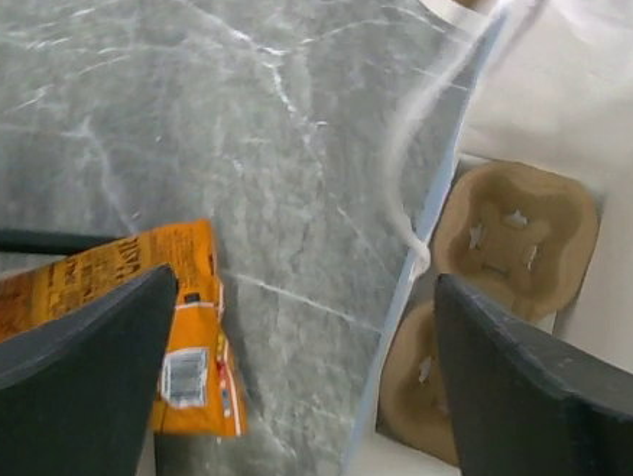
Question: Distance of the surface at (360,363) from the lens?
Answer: Approximately 17.6in.

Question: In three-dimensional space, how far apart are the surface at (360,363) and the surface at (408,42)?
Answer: Approximately 11.7in.

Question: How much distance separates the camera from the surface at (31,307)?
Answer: Approximately 17.3in.

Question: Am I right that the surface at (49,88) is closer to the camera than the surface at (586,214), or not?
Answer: No.

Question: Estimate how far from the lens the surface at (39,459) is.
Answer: Approximately 3.3in.

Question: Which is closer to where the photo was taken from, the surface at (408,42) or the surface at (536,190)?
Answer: The surface at (536,190).

